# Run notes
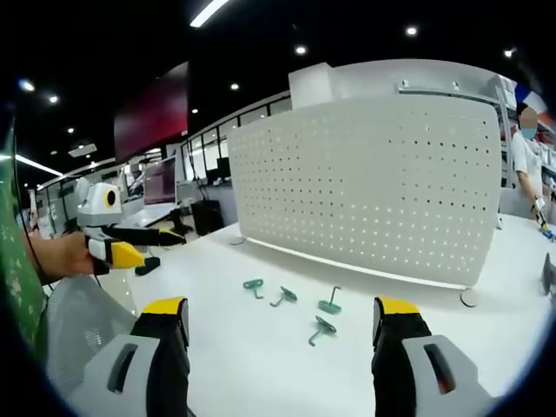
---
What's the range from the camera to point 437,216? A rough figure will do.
25 cm.

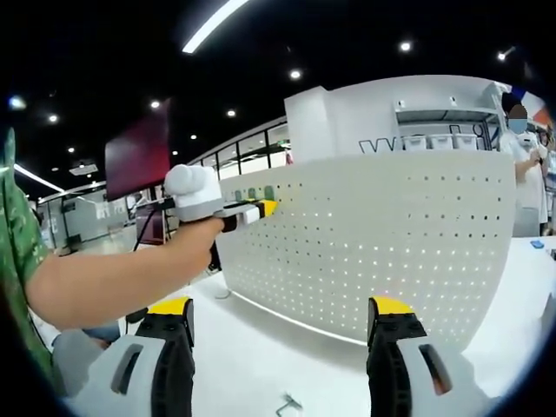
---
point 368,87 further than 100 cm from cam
Yes.

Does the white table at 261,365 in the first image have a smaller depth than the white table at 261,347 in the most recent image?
Yes.

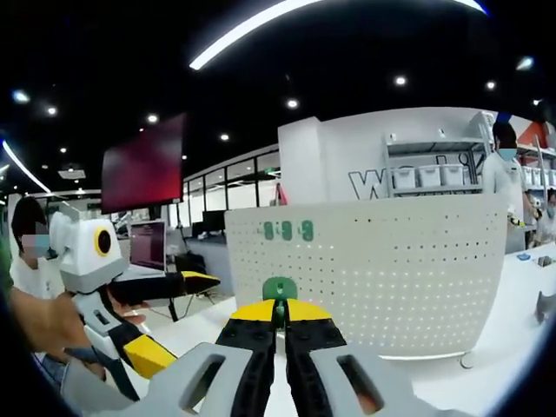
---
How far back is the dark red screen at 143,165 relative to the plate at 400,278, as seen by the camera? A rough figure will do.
31 cm.

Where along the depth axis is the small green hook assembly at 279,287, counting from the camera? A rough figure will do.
13 cm.

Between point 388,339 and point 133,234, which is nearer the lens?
Point 388,339.

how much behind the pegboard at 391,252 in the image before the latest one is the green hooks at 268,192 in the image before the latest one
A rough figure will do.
13 cm.

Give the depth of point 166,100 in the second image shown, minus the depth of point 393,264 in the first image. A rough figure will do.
22 cm.

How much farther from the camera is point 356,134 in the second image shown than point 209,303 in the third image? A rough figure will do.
32 cm.

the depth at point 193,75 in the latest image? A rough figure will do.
179 cm.

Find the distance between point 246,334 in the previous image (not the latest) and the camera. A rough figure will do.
37 cm.

